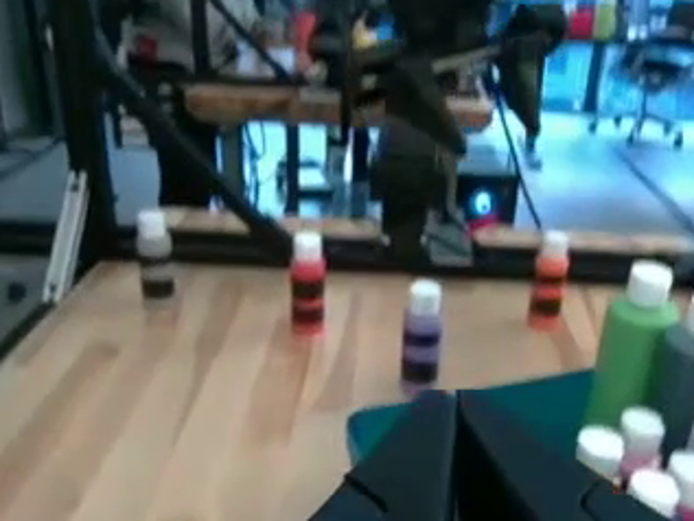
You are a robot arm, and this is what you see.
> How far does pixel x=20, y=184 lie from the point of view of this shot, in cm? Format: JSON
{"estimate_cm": 331.3}
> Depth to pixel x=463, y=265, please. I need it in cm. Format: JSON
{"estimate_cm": 83.5}
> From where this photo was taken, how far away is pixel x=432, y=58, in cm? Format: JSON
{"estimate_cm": 55.4}
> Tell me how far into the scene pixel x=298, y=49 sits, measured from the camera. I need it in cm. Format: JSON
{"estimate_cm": 169.5}
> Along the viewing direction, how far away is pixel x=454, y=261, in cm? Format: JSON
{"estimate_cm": 83.8}
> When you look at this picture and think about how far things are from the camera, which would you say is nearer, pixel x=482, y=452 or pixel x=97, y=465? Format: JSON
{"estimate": "pixel x=482, y=452"}
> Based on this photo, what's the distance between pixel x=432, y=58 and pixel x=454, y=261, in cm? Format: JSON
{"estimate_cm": 33.0}
